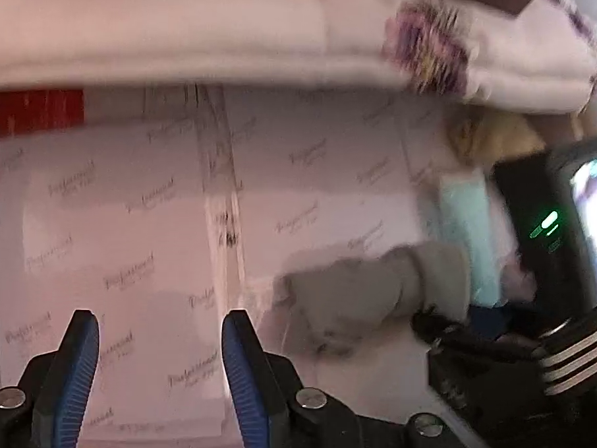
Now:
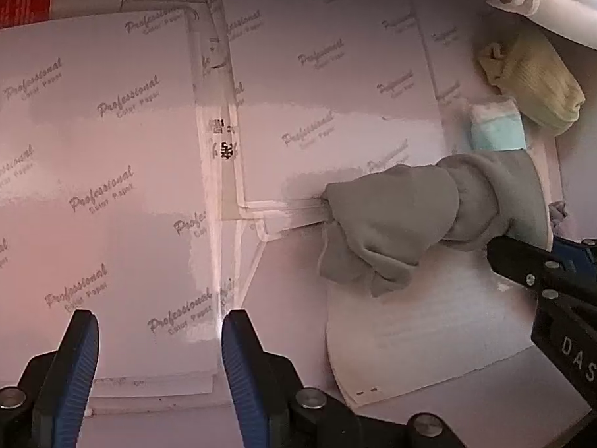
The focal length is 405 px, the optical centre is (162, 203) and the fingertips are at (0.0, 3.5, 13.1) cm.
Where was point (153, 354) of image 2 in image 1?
[171, 404]
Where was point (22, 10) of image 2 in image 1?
[59, 116]
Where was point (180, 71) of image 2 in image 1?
[192, 173]
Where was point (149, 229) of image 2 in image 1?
[168, 303]
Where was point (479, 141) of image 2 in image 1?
[445, 214]
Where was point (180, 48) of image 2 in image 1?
[192, 153]
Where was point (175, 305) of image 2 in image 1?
[190, 364]
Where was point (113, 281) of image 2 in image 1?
[138, 345]
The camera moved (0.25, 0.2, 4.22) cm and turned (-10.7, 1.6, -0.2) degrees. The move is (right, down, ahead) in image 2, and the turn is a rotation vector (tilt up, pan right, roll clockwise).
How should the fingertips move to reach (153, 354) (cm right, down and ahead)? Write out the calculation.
Same point in image 1: (171, 404)
Lens distortion: too large to triangulate
Depth by eye ≈ 17.5 cm
Right of the camera ≈ -0.4 cm
Down from the camera ≈ 6.9 cm
From the fingertips = (right, down, depth) - fingertips = (-0.4, 6.9, 17.5) - (0.0, 3.5, 13.1) = (-0.4, 3.4, 4.4) cm
Is that point where the fingertips would close? no
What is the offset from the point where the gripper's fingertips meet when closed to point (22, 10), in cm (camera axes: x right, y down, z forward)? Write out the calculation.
Same point in image 1: (59, 116)
Lens distortion: too large to triangulate
Depth by eye ≈ 18.5 cm
Right of the camera ≈ -7.3 cm
Down from the camera ≈ -10.0 cm
From the fingertips = (right, down, depth) - fingertips = (-7.3, -10.0, 18.5) - (0.0, 3.5, 13.1) = (-7.3, -13.5, 5.4) cm
Is that point where the fingertips would close? no
